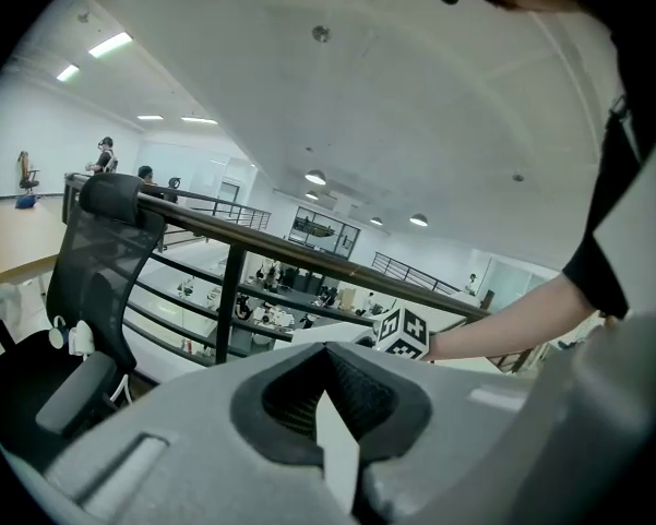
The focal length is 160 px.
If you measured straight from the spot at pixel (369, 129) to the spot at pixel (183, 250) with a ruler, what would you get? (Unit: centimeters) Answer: 415.5
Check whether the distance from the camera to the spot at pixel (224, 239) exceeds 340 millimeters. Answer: Yep.
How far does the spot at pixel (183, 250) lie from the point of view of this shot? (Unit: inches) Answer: 86.7
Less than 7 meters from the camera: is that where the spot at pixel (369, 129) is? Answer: Yep.
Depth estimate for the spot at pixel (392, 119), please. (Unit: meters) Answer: 2.386
